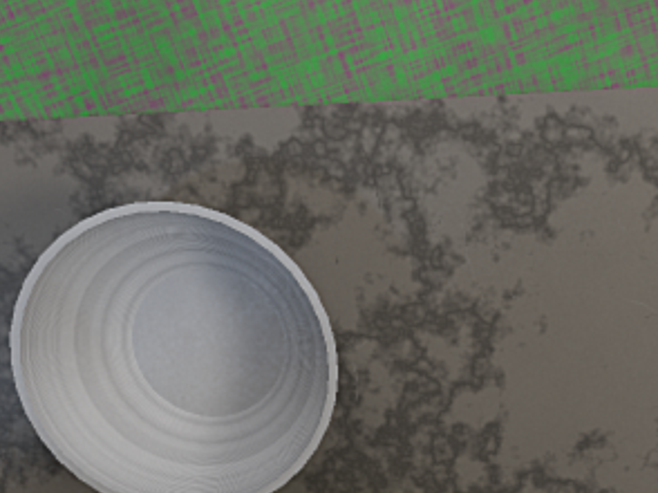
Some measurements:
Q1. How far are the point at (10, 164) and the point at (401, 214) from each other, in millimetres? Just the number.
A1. 144

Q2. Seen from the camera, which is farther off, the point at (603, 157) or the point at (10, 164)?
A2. point at (10, 164)

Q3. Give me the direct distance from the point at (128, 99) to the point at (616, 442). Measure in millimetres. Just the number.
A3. 225

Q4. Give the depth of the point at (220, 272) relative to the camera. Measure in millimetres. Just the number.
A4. 288

